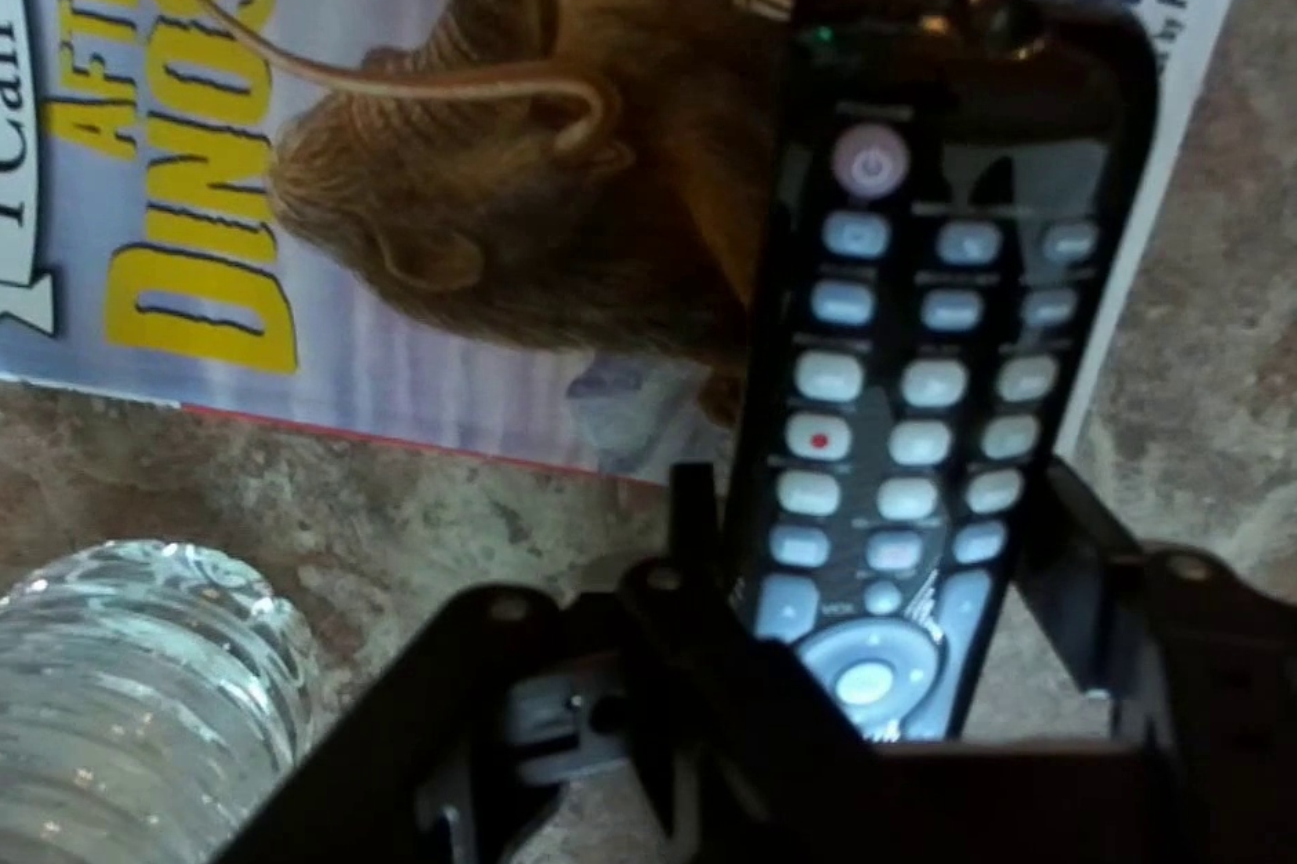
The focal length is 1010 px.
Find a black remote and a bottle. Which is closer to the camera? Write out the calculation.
Black remote: at (972, 80), depth ≈ 12.6 cm
Bottle: at (82, 750), depth ≈ 15.1 cm
Depths: 12.6 < 15.1
Answer: black remote
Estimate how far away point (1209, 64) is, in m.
0.18
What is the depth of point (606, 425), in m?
0.20
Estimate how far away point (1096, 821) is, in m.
0.09
